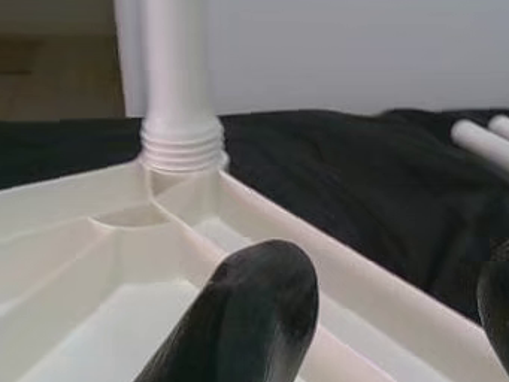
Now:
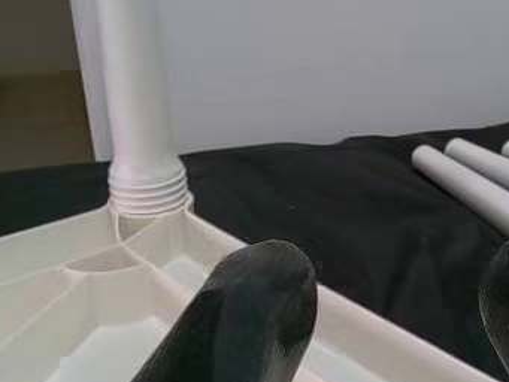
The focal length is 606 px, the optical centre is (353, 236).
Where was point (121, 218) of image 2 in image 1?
[153, 173]
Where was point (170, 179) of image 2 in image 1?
[206, 137]
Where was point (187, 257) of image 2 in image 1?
[219, 219]
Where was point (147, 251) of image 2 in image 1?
[178, 209]
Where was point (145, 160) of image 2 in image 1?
[180, 116]
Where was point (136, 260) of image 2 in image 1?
[167, 217]
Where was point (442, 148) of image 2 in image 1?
[485, 124]
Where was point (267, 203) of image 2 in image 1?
[303, 170]
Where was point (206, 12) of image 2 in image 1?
out of view
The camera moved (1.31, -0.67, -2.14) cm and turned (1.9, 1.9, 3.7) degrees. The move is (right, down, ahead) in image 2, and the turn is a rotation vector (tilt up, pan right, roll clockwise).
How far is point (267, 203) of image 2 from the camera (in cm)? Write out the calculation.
In image 1: (303, 170)
Lens distortion: small
With the camera's turn undone = (303, 170) rotated by (-1.9, -1.9, -3.7) degrees = (279, 194)
Parallax in x = 279 - 267 = 12 px
Pixels from centre = 279 - 353 = -74 px
Depth = (focal length · move right - pixels from centre · move ahead) / parallax = (606 · 1.31 - (-74) · (-2.14)) / 12 = (793.86 - 158.36) / 12 = 635.5 / 12 = 53.0 cm
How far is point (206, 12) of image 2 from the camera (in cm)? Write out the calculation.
In image 1: out of view, so can't triangulate
Depth ≈ 55.7 cm
